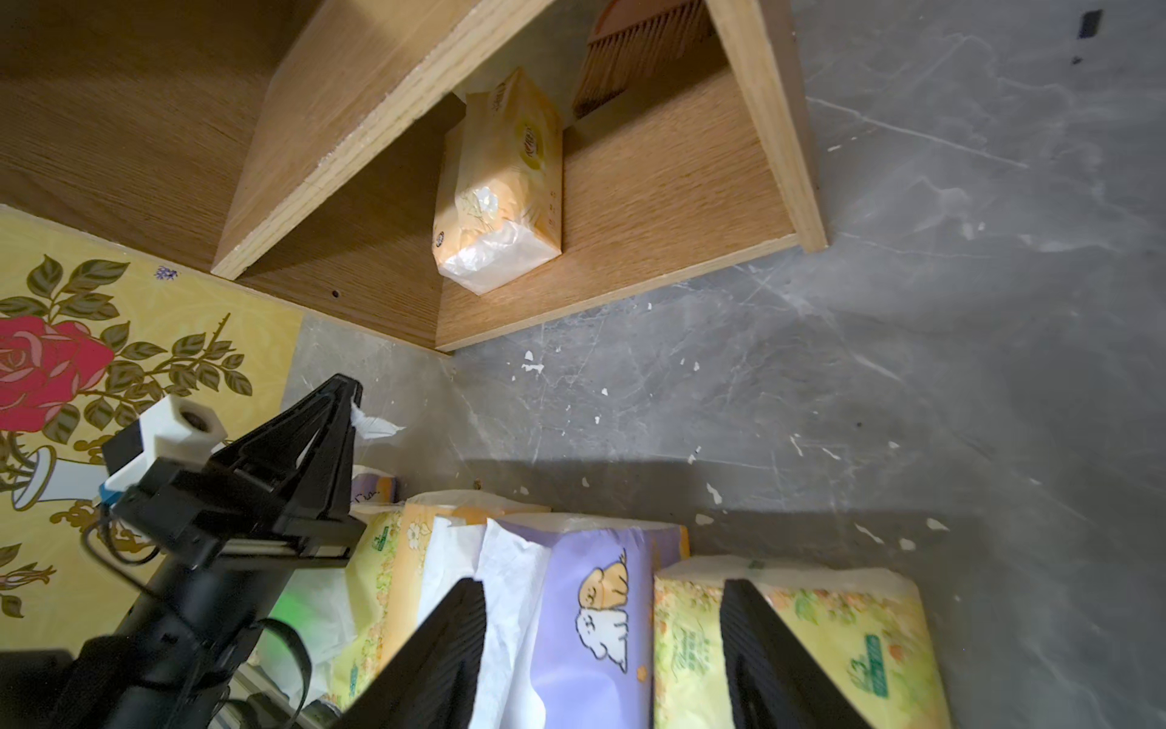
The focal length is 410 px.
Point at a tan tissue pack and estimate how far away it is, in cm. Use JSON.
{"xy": [500, 188], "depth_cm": 26.3}
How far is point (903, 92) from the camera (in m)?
0.207
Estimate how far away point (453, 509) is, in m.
0.236
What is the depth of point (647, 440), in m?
0.243
